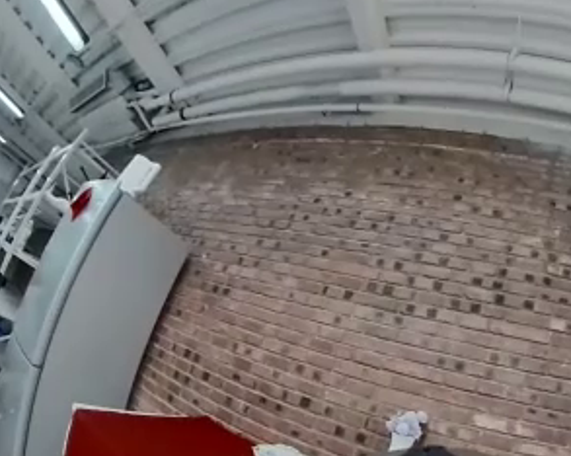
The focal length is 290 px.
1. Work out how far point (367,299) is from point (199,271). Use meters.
around 0.997 m
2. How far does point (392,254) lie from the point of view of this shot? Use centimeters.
around 120.4 cm
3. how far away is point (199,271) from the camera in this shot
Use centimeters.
around 174.1 cm
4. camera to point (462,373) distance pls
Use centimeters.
around 78.7 cm
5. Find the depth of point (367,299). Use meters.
around 1.143 m
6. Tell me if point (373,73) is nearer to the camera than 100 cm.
no
